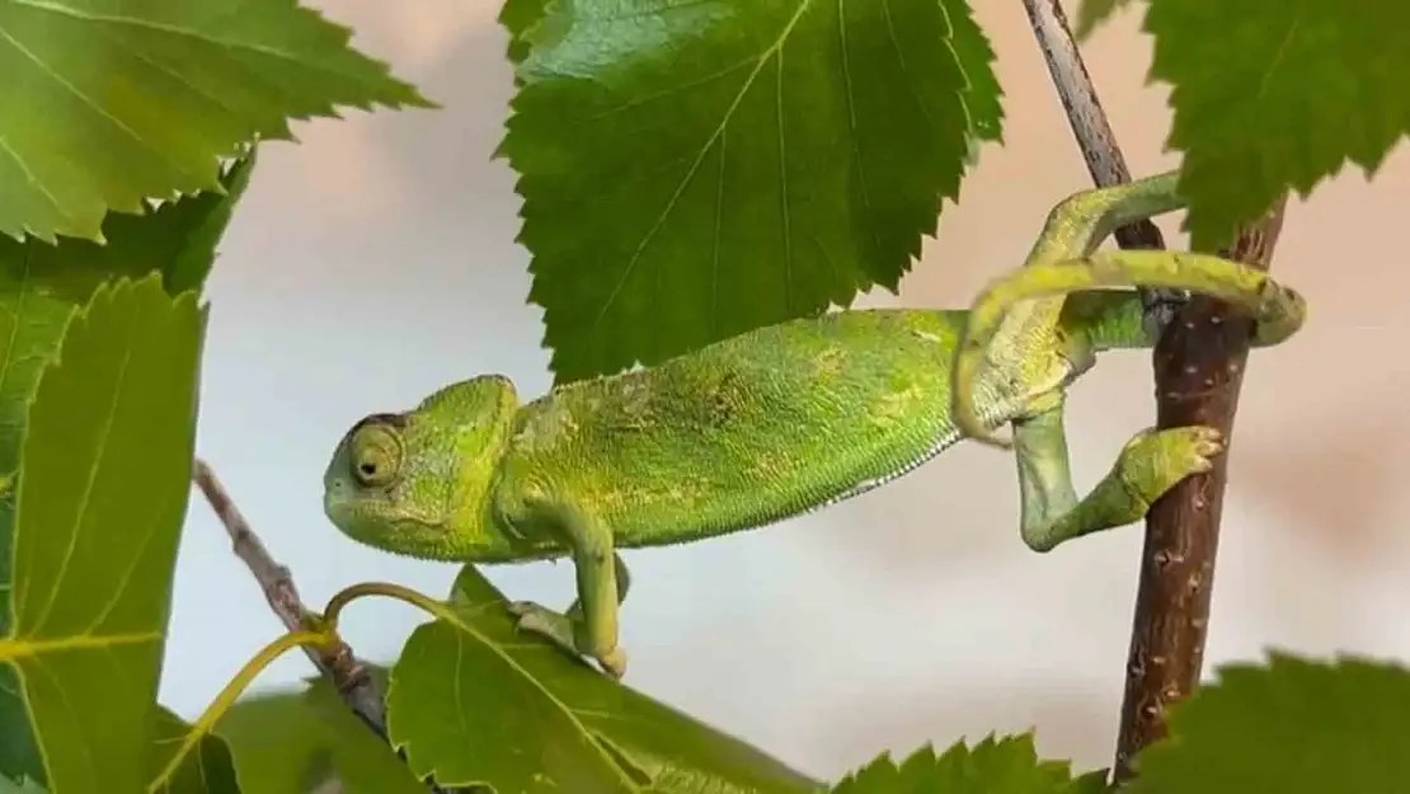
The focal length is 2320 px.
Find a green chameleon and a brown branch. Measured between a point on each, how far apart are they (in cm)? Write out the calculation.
Green chameleon: at (789, 421), depth: about 27.6 cm
Brown branch: at (1189, 504), depth: about 26.1 cm
Offset across the image: about 4.6 cm
Depth offset = 27.6 - 26.1 = 1.5 cm
Distance = sqrt(offset across the image^2 + depth offset^2) = sqrt(4.6^2 + 1.5^2) = 4.8 cm
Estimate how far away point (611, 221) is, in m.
0.301
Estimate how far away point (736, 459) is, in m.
0.281
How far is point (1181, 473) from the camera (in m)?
0.258
